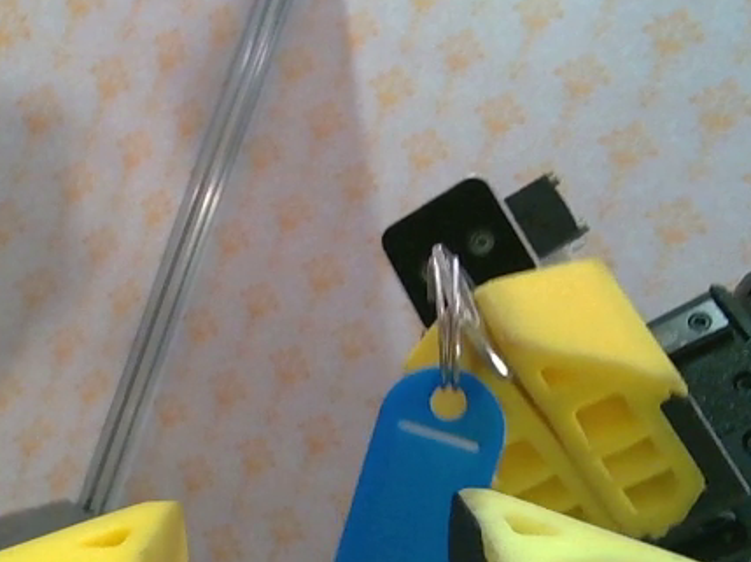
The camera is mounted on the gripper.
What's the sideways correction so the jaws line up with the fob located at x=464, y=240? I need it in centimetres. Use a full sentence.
Centering the tool tip on the fob located at x=464, y=240 calls for a sideways translation of 4.5 cm to the right.
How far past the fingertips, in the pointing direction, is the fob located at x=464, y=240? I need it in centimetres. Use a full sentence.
The remaining forward travel before the fingers are even with the fob located at x=464, y=240 is 13.5 cm.
